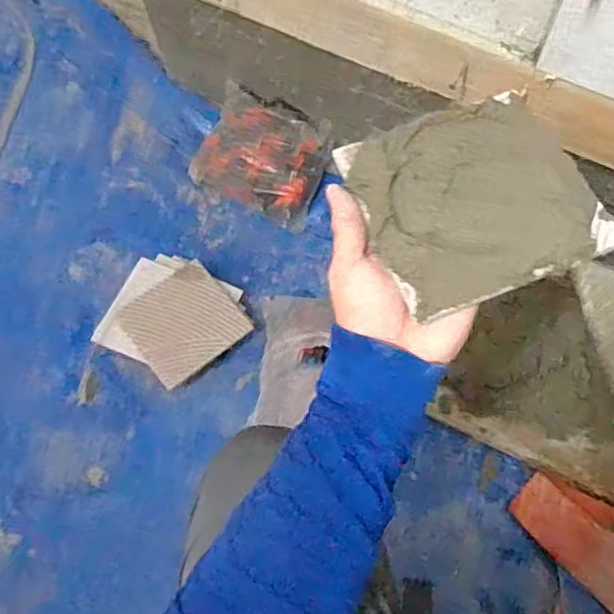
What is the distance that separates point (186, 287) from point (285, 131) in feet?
1.05

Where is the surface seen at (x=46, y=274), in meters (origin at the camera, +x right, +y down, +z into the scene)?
(-0.424, -0.055, 1.042)

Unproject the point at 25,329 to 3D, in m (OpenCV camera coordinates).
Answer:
(-0.439, 0.034, 1.005)

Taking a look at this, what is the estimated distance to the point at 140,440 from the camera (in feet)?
3.05

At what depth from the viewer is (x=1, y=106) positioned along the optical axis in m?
1.21

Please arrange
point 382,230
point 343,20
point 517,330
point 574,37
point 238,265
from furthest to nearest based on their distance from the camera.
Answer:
point 238,265, point 517,330, point 343,20, point 574,37, point 382,230

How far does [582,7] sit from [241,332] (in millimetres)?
609

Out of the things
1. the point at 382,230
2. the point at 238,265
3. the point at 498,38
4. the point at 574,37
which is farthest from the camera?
the point at 238,265

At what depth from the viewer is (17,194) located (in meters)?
1.10

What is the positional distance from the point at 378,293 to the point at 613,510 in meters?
0.68

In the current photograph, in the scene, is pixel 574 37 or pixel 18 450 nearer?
pixel 574 37

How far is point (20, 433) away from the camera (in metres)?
0.95

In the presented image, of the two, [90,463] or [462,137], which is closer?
[462,137]

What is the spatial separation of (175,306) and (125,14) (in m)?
0.75

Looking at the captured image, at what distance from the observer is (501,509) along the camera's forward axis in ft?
2.83

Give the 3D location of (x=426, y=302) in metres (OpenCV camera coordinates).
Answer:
(0.074, -0.003, 0.367)

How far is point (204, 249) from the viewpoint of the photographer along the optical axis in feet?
3.47

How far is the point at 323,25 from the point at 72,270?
1.871 ft

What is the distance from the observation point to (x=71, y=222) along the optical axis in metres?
1.08

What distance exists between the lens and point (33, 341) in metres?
1.00

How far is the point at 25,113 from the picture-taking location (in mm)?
1159

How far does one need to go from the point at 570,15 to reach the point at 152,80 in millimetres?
793

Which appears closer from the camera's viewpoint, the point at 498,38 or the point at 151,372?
the point at 498,38
